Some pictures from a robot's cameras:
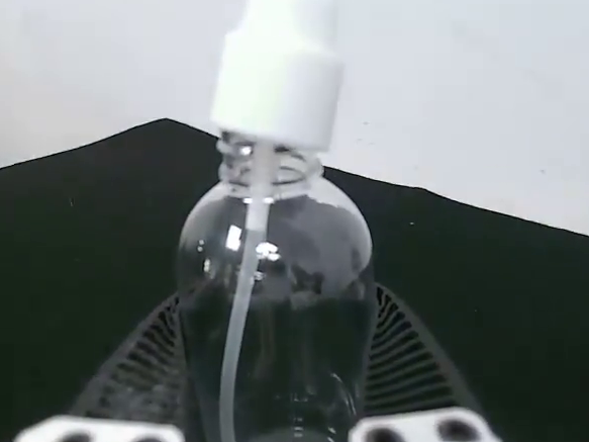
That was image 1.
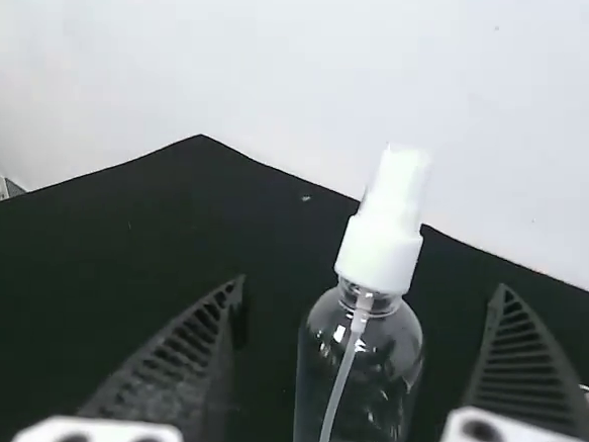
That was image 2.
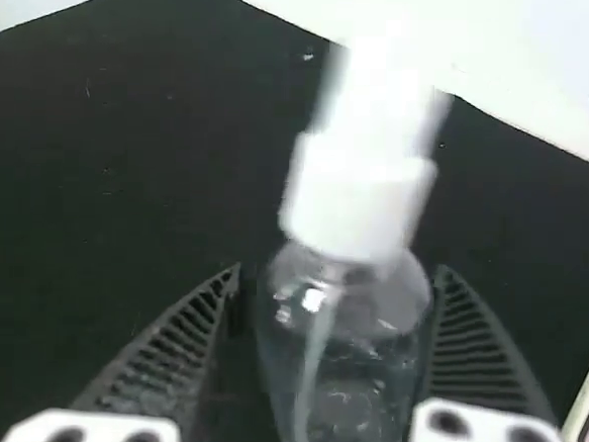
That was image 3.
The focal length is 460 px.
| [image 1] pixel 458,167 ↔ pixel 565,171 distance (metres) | 0.064 |
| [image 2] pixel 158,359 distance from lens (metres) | 0.095 |
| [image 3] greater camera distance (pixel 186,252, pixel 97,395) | pixel 186,252 |
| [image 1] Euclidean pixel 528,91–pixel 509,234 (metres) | 0.085 |
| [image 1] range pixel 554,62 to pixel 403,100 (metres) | 0.093 |
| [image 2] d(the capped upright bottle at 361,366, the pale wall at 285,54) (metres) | 0.325 |
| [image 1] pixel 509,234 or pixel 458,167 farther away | pixel 458,167 |
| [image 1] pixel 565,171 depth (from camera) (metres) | 0.277 |
